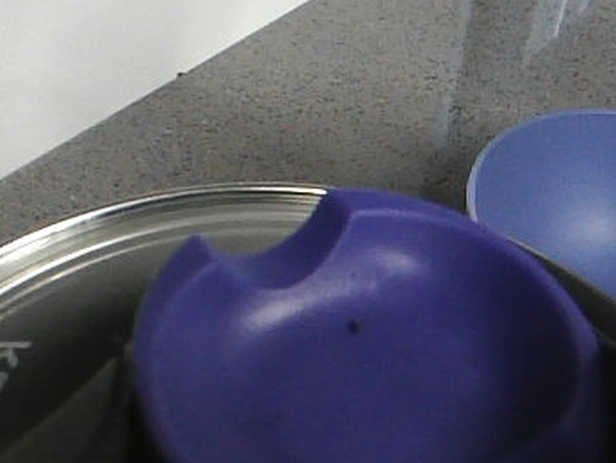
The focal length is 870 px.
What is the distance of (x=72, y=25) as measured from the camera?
0.42 metres

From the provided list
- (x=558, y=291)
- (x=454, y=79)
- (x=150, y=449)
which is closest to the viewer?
(x=150, y=449)

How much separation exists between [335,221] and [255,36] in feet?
1.39

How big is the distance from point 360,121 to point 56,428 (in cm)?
40.0

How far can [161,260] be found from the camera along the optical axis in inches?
7.43

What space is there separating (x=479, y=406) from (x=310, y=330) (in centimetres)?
2.5

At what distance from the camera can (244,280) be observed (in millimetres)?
125

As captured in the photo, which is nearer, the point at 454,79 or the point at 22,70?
the point at 22,70

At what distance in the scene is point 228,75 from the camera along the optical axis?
1.661 ft

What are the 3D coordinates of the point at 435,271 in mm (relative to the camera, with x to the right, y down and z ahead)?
(19, 6, 130)

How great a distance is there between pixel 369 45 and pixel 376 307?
43.3 cm

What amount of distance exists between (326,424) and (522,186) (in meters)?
0.28

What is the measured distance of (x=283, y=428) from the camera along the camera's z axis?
0.11m

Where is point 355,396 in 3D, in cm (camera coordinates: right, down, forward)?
(0.6, 2.2, 11.8)

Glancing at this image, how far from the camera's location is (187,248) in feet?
0.41

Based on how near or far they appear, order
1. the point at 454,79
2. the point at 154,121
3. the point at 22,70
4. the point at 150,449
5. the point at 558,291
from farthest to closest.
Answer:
the point at 454,79
the point at 154,121
the point at 22,70
the point at 558,291
the point at 150,449

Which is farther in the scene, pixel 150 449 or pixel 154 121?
pixel 154 121

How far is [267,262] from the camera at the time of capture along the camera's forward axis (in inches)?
5.17

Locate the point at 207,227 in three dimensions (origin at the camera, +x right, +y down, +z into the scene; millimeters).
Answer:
(-22, -1, 197)

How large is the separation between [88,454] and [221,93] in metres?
0.42

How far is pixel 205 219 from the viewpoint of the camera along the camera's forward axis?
7.79 inches

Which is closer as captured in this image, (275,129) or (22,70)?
(22,70)

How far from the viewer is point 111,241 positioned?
19.0 cm
